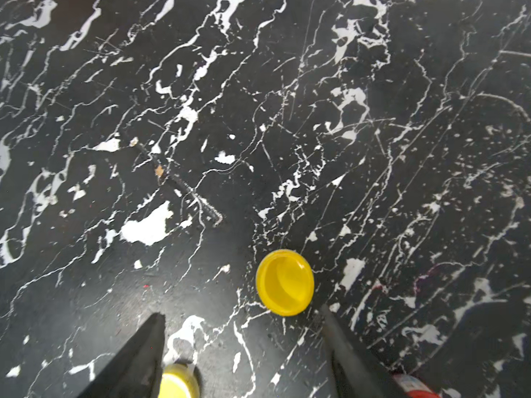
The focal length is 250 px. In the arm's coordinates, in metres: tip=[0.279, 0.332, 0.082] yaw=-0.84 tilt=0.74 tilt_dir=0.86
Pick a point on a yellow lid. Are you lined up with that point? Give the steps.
Yellow lid: at (285, 282)
Going straight down, the gripper lands at: (258, 298)
Error right in the picture ≈ 0.016 m
Error up in the picture ≈ 0.012 m
Picture right, in the arm's axes = (cos(yaw), sin(yaw)) = (cos(-0.84), sin(-0.84)) = (0.667, -0.745)
Picture up, in the arm's axes = (-sin(yaw), cos(yaw)) = (0.745, 0.667)
Move = error right × picture right + error up × picture up = 0.016 × (0.667, -0.745) + 0.012 × (0.745, 0.667) = (0.020, -0.004) m
Goal = tip + move = (0.279, 0.332) + (0.020, -0.004) = (0.299, 0.328) m
Length of the move = √(0.020² + (-0.004)²) = 0.02040 m
Lined up (within 0.02 m)? 0.02040 ≥ 0.02, so no
